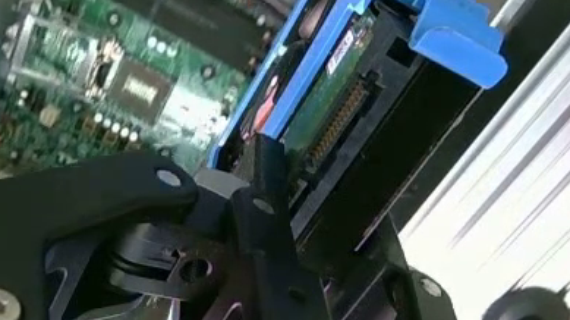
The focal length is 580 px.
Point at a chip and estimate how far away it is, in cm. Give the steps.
Pixel: (139, 90)
Edges: (112, 78), (165, 104)
Span in pixels = sqrt((165 - 112)^2 + (104 - 78)^2) = 59 px
Physical span ≈ 4.2 cm
Distance from the camera = focal length * physical span / span in pixels = 580 * 4.2 / 59 = 41.3 cm
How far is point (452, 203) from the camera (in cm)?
48.9
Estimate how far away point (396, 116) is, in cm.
12.4
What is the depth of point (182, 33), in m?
0.407
